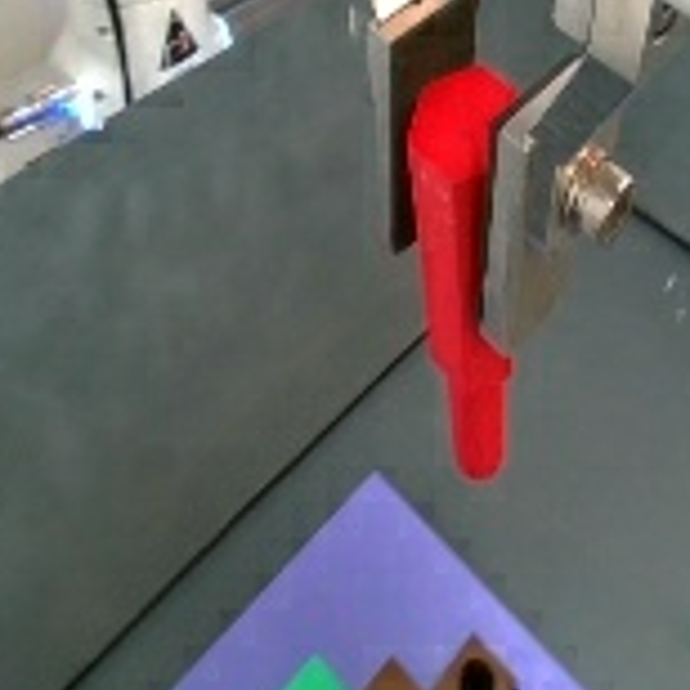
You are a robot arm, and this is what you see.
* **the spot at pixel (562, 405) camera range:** 52 centimeters
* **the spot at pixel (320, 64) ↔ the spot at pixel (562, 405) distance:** 26 centimeters
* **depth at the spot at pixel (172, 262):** 47 centimeters
